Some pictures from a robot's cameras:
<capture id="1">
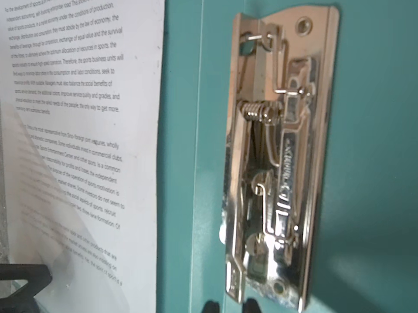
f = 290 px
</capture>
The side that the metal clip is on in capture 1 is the right.
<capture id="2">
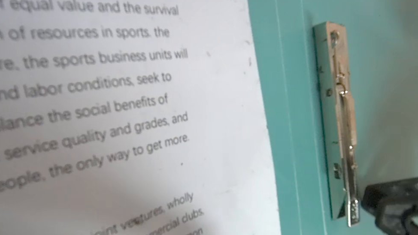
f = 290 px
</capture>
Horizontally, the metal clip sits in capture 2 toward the right.
